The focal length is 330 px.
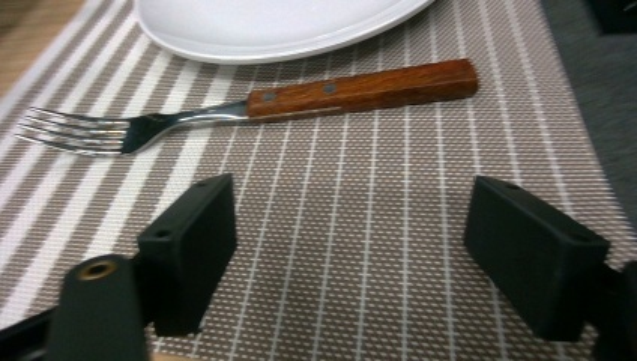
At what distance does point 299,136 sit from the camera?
0.465ft

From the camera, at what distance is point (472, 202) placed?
8.6 cm

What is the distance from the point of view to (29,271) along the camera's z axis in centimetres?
12.9

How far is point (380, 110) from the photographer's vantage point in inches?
5.58

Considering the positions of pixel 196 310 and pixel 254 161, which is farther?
pixel 254 161

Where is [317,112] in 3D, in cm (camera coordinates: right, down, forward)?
(0.0, -3.0, 14.4)

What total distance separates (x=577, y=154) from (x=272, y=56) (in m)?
0.124

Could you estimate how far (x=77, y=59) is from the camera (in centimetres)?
20.9

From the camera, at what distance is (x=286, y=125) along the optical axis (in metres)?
0.147

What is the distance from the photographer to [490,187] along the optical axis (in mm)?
79

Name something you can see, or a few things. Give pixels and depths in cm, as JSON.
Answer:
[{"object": "fork", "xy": [248, 109], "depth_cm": 14.7}, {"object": "placemat", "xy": [361, 226], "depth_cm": 11.5}]

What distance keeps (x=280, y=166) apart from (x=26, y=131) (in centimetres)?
15.2

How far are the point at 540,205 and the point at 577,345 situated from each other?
35mm

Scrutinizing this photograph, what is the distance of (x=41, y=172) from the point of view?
0.158 m

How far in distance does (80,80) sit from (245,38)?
10.6 centimetres

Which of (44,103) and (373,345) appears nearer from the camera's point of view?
(373,345)

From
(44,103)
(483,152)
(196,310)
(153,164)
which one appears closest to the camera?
(196,310)

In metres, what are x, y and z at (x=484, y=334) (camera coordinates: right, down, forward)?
(0.047, 0.043, 0.091)
